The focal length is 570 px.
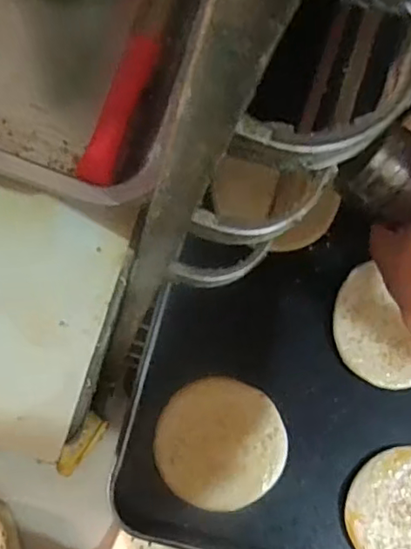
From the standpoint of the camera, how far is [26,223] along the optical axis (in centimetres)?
40.7

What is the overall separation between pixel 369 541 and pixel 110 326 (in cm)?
32.2

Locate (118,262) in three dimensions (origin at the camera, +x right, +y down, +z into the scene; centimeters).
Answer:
(-6.2, -0.4, 41.2)

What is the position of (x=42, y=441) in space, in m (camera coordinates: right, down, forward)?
(-0.110, 0.112, 0.361)

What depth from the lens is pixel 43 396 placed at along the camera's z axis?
1.221 feet

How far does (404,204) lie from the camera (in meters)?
0.483

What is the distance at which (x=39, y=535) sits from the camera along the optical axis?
1077 mm

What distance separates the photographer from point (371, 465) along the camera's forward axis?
53.0 centimetres

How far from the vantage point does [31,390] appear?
0.373 meters

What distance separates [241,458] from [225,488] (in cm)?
3.1

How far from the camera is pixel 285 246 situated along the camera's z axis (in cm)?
56.6

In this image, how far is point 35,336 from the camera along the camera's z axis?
38.8cm

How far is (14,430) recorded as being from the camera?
0.361 m

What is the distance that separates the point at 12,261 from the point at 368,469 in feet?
1.214

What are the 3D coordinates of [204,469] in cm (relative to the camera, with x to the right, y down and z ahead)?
(0.0, 17.6, 49.1)
